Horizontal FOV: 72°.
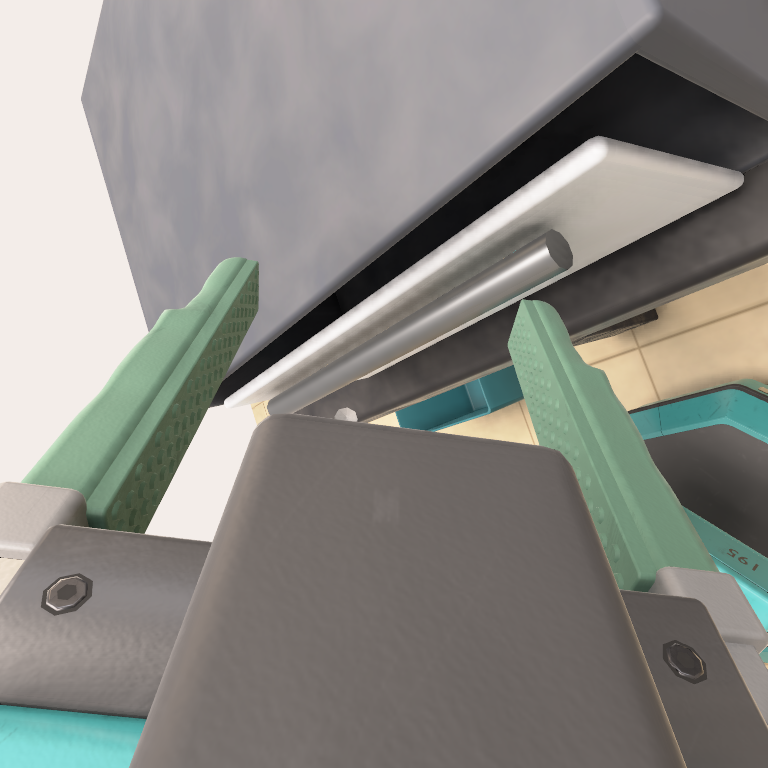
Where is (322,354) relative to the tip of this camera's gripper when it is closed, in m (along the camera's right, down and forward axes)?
(-0.036, 0.009, 0.130)

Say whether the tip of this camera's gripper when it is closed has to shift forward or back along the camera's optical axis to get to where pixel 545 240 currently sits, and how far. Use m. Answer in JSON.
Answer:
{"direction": "forward", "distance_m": 0.019}

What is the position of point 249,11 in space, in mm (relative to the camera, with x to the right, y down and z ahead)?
(-56, -156, 222)

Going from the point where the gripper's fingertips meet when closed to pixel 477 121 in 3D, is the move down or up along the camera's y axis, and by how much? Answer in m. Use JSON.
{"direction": "up", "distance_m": 0.049}

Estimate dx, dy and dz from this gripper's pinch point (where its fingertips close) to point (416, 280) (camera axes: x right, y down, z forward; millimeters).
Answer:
(12, -17, 50)

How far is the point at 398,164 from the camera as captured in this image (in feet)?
0.575

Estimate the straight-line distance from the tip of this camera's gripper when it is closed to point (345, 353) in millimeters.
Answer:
151

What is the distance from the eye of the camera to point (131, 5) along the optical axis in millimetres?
309

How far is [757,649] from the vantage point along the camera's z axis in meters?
0.075

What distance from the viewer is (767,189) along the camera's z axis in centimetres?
24.8

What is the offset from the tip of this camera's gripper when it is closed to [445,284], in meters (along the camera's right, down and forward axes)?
(0.026, -0.019, 0.068)

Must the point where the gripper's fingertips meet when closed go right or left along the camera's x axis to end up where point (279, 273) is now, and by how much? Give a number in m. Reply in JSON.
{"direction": "left", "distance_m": 0.049}

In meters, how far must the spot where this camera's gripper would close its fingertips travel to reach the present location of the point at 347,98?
0.080

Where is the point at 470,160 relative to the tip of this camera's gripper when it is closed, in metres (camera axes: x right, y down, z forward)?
(0.024, -0.040, -0.013)

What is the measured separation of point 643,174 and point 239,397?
0.880 feet

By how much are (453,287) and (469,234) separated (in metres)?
0.054

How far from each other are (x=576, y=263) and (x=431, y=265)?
0.114 metres

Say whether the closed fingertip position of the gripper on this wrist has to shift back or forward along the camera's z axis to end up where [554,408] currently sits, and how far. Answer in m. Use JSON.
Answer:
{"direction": "back", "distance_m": 0.043}

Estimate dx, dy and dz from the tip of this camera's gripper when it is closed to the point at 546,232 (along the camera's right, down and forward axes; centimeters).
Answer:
(5.6, -2.9, 2.1)

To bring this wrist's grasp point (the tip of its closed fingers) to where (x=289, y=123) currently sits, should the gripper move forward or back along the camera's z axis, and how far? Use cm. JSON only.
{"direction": "forward", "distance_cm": 4.9}
